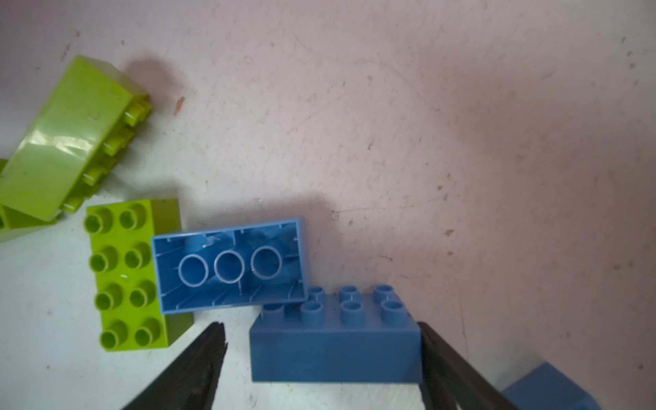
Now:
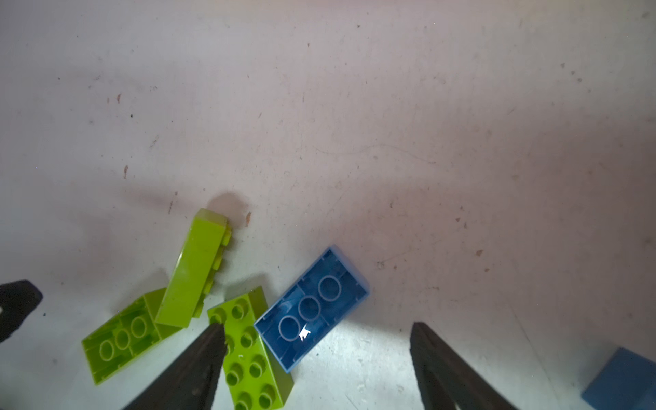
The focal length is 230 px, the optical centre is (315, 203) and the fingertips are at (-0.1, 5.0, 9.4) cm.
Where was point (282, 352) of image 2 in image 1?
[169, 289]
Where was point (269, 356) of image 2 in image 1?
[161, 286]
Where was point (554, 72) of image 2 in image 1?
[611, 45]
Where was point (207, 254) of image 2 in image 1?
[95, 123]
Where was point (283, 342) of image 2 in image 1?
[179, 282]
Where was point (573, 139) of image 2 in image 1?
[595, 135]
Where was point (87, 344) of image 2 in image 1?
out of view
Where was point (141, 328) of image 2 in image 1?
out of view
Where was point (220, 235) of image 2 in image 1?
[123, 104]
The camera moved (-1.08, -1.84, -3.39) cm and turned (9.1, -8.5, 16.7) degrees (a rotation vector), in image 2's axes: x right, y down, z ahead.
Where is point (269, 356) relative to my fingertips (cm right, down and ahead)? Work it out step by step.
Same point in image 1: (161, 286)
Lens distortion: small
Without the rotation = (161, 286) rotated by (-9.1, 8.5, -16.7) degrees = (230, 359)
Shift in x = 230 - 269 = -39 px
Pixels from centre = 230 - 315 = -85 px
Depth = (focal length * move right - pixels from centre * move ahead) / shift = (230 * (-1.08) - (-85) * (-3.39)) / (-39) = (-248.4 - 288.15) / (-39) = -536.55 / (-39) = 13.8 cm
Right of the camera ≈ -2.8 cm
Down from the camera ≈ 8.7 cm
Offset = (right, down, depth) - fingertips = (-2.8, 8.7, 13.8) - (-0.1, 5.0, 9.4) = (-2.7, 3.7, 4.4) cm
Is that point where the fingertips would close? no
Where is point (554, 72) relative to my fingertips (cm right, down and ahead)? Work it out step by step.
Same point in image 1: (611, 45)
Lens distortion: small
Without the rotation = (611, 45) rotated by (-9.1, 8.5, -16.7) degrees = (608, -16)
Shift in y = -16 - 72 = -88 px
Pixels from centre = -16 - 203 = -219 px
Depth = (focal length * move down - pixels from centre * move ahead) / shift = (230 * (-1.84) - (-219) * (-3.39)) / (-88) = (-423.2 - 742.41) / (-88) = -1165.61 / (-88) = 13.2 cm
Right of the camera ≈ 13.8 cm
Down from the camera ≈ -7.0 cm
Offset = (right, down, depth) - fingertips = (13.8, -7.0, 13.2) - (-0.1, 5.0, 9.4) = (13.9, -12.0, 3.8) cm
Is that point where the fingertips would close? no
